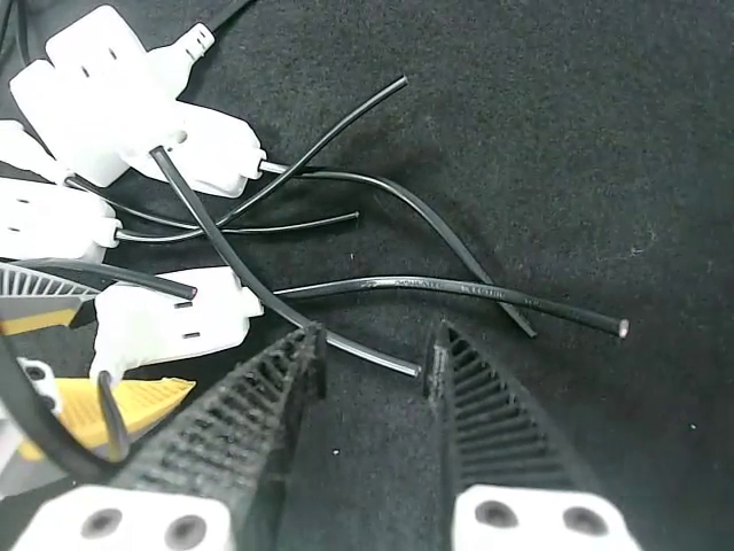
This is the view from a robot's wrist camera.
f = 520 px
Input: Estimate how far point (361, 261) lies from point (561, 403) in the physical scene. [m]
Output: 0.089 m
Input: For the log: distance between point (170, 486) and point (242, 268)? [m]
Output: 0.118 m
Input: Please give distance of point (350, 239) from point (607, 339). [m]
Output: 0.101 m
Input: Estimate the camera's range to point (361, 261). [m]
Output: 0.204 m
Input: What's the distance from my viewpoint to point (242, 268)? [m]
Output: 0.194 m
